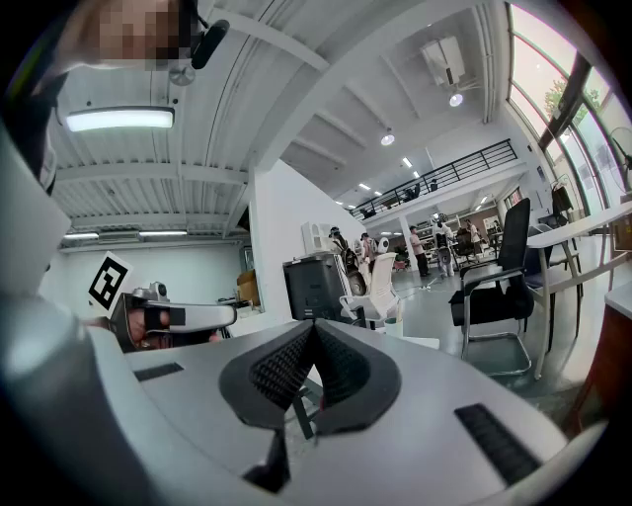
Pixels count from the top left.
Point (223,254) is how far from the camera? 402.6 cm
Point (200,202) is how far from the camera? 261.2 cm
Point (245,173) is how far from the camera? 211.6 cm
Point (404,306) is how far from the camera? 214.2 cm
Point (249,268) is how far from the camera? 317.0 cm
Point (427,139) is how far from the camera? 425.9 cm
